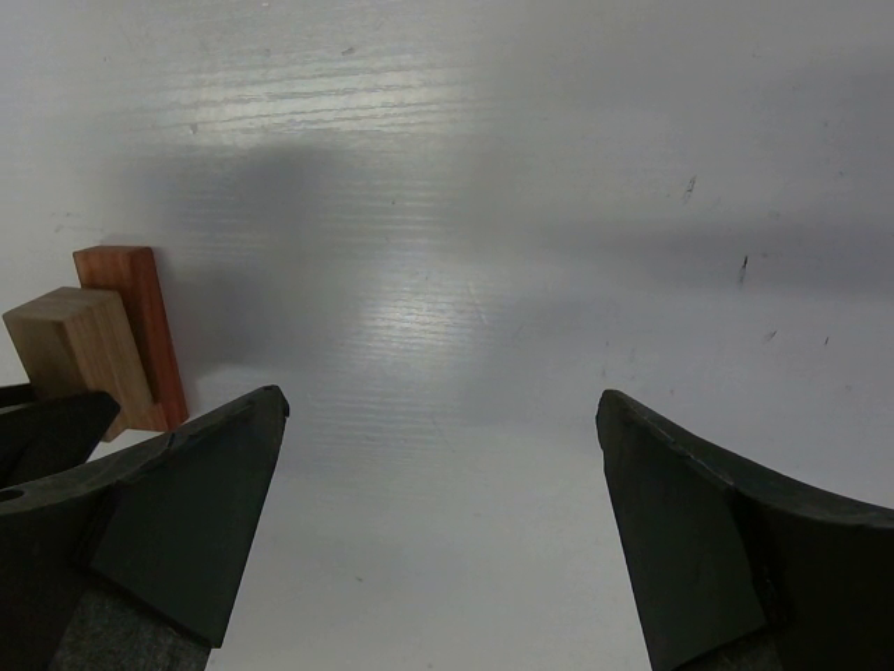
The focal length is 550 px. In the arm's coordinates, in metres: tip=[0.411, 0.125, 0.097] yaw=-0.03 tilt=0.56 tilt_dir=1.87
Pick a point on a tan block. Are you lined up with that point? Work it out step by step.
Tan block: at (77, 350)
Where the gripper would land: (488, 309)
Error right in the image ≈ -0.159 m
Error up in the image ≈ -0.012 m
Image right, in the arm's axes = (cos(yaw), sin(yaw)) = (cos(-0.03), sin(-0.03)) = (1.000, -0.030)
Image up, in the arm's axes = (-sin(yaw), cos(yaw)) = (0.030, 1.000)
Move = error right × image right + error up × image up = -0.159 × (1.000, -0.030) + (-0.012) × (0.030, 1.000) = (-0.159, -0.007) m
Goal = tip + move = (0.411, 0.125) + (-0.159, -0.007) = (0.252, 0.118) m
Distance to move = √((-0.159)² + (-0.007)²) = 0.159 m
Lined up (within 0.02 m)? 0.159 ≥ 0.02, so no
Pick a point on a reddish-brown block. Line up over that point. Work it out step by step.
Reddish-brown block: at (134, 329)
Where the gripper would land: (488, 309)
Error right in the image ≈ -0.160 m
Error up in the image ≈ -0.014 m
Image right, in the arm's axes = (cos(yaw), sin(yaw)) = (cos(-0.03), sin(-0.03)) = (1.000, -0.030)
Image up, in the arm's axes = (-sin(yaw), cos(yaw)) = (0.030, 1.000)
Move = error right × image right + error up × image up = -0.160 × (1.000, -0.030) + (-0.014) × (0.030, 1.000) = (-0.160, -0.009) m
Goal = tip + move = (0.411, 0.125) + (-0.160, -0.009) = (0.251, 0.116) m
Distance to move = √((-0.160)² + (-0.009)²) = 0.160 m
Lined up to begin with (within 0.02 m)? 0.160 ≥ 0.02, so no
